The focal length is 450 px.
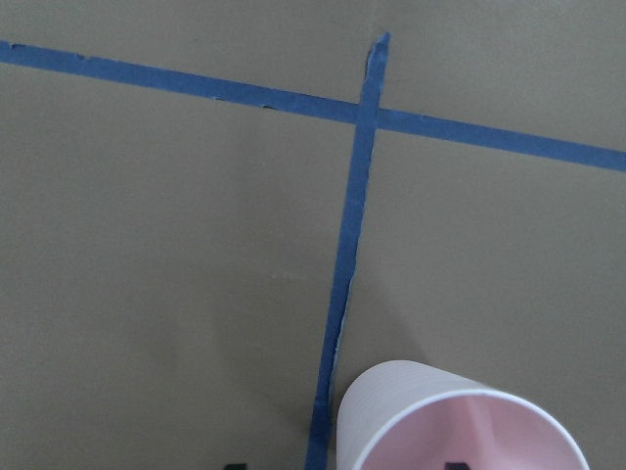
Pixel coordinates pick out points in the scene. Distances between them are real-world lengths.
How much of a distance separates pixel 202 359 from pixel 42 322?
0.243 ft

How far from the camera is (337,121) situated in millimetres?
219

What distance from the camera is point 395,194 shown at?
0.219m

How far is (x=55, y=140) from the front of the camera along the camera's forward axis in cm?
20.9

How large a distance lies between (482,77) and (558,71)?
39 mm

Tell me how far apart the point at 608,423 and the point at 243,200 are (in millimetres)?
210

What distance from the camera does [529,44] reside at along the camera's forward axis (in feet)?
0.745

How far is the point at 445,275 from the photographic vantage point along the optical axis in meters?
0.220

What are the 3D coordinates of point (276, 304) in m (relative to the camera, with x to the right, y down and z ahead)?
(-0.017, 0.031, 0.214)

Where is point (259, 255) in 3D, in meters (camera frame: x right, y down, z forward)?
(-0.025, 0.008, 0.214)

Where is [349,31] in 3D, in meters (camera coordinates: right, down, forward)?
(0.018, -0.100, 0.221)

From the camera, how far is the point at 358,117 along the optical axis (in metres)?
0.219

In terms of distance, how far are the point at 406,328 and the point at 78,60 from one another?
19.9 cm

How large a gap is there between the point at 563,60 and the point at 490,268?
11.2 centimetres

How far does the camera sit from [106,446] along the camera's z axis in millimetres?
206

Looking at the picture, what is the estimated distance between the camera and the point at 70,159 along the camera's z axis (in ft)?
0.686

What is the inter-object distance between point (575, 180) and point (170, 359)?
214mm

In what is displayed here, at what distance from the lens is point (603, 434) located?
0.732 feet
